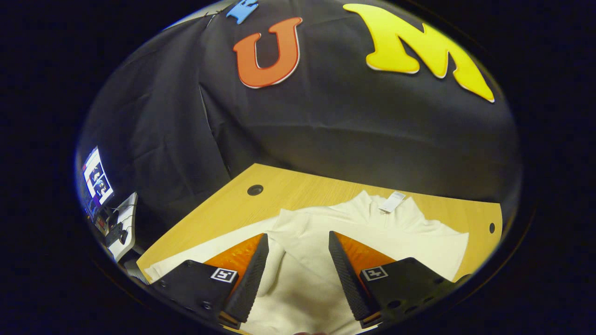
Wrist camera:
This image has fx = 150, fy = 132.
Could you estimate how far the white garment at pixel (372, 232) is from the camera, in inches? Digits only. 10.7
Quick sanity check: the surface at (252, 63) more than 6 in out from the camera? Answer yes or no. Yes.
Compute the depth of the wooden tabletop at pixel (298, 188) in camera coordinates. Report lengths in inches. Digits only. 18.6
